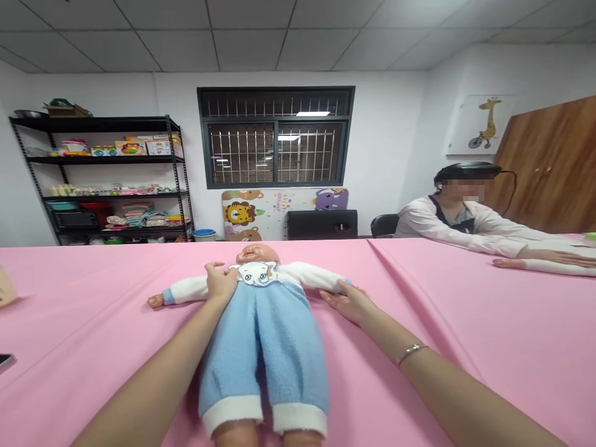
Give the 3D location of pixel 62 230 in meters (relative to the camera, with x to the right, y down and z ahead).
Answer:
(-2.950, 0.125, 1.887)

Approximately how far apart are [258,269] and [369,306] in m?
0.22

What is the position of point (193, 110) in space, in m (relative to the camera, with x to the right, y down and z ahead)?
(-1.074, -1.581, 1.874)

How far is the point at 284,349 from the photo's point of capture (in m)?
0.27

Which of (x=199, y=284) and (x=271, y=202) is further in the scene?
(x=271, y=202)

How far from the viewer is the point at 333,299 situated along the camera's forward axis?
0.46 m

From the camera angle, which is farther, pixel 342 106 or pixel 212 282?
pixel 342 106

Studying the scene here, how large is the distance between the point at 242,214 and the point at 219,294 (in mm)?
2026

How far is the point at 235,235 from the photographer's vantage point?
233.9 centimetres

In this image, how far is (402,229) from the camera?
1.47 metres

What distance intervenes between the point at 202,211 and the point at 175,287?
2.07m

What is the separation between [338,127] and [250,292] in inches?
109.49

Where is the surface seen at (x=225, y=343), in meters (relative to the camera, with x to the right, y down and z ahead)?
(-0.096, 0.216, 0.253)

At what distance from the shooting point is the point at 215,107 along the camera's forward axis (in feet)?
6.61

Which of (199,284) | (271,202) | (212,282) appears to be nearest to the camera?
(212,282)

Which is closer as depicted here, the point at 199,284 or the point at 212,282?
the point at 212,282

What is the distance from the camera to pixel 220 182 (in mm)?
2311

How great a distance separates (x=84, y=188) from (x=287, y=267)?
282.0cm

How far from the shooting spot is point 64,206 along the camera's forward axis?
69.48 inches

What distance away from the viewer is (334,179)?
8.751 feet

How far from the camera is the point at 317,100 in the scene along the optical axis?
233.8 cm

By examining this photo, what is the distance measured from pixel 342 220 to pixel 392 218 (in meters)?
1.18

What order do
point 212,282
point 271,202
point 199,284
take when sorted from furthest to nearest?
1. point 271,202
2. point 199,284
3. point 212,282
